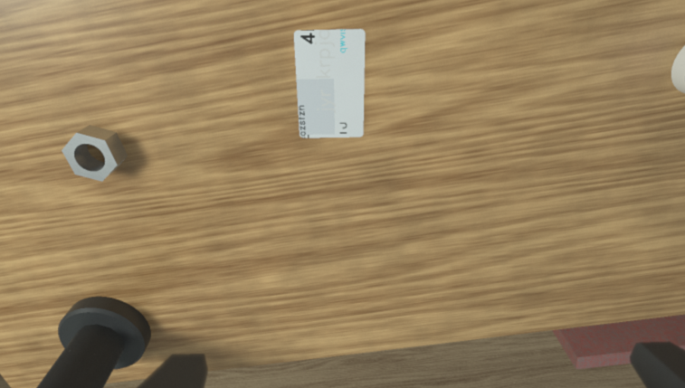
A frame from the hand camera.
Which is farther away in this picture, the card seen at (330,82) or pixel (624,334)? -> pixel (624,334)
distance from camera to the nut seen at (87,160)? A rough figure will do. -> 0.35 m
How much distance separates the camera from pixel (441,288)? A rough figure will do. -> 0.43 m
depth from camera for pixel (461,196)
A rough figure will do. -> 0.38 m
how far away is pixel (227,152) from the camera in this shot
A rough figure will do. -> 0.36 m
